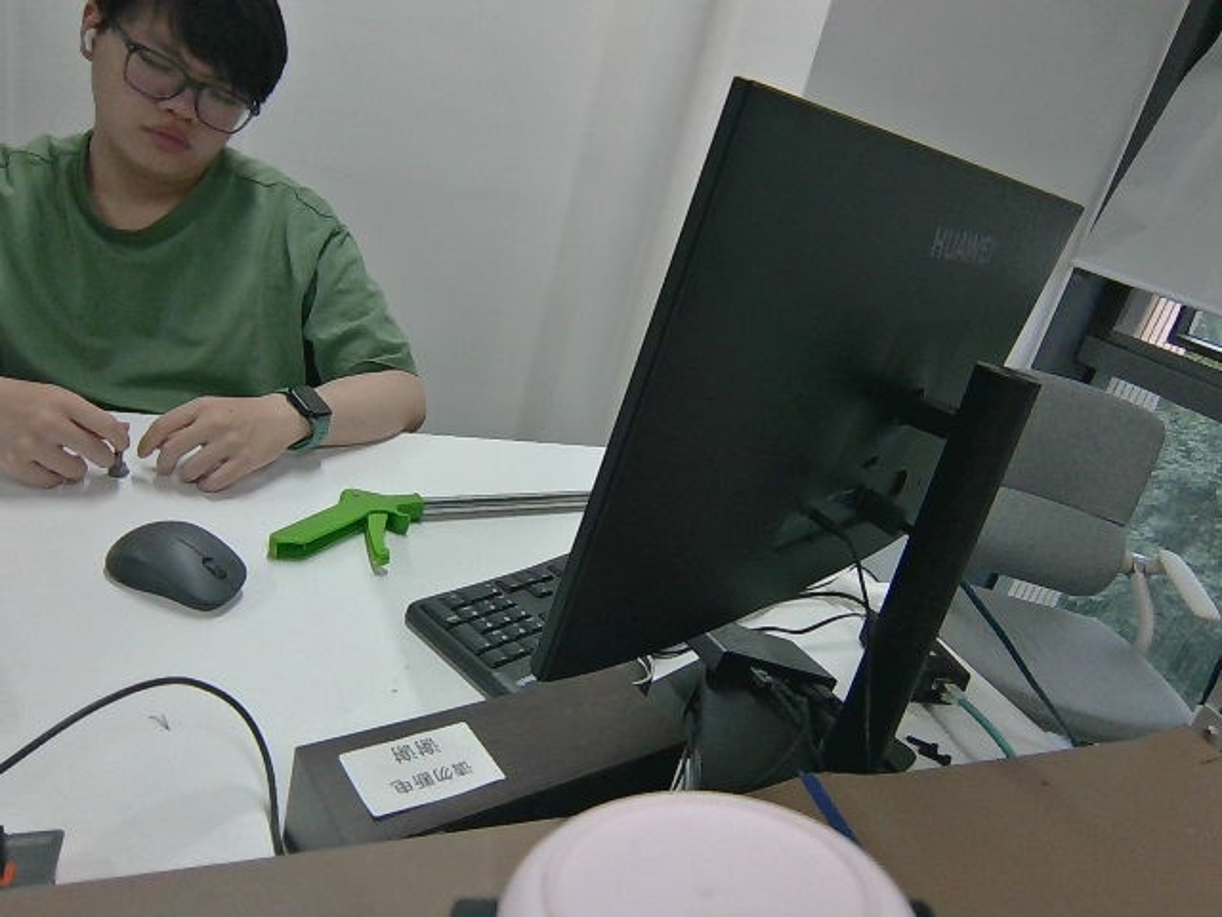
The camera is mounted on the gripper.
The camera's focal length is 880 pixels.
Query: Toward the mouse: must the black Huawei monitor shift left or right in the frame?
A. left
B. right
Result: A.
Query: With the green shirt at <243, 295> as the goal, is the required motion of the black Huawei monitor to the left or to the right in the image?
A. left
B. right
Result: A.
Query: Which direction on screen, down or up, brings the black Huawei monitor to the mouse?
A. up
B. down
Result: B.
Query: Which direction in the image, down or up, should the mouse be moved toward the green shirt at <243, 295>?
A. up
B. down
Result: A.
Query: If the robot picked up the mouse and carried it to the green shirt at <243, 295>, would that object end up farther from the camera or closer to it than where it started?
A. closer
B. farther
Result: B.
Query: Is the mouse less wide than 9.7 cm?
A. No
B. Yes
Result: B.
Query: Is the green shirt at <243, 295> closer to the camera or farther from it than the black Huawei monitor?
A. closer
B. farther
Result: B.
